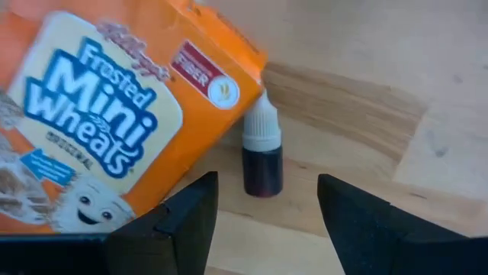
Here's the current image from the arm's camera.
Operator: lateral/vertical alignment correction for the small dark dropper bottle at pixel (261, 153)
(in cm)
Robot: left 0.4 centimetres; up 1.4 centimetres
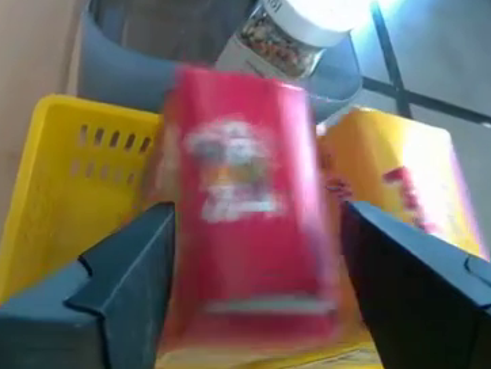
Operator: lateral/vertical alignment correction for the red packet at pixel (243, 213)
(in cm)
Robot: left 0.7 centimetres; up 0.5 centimetres
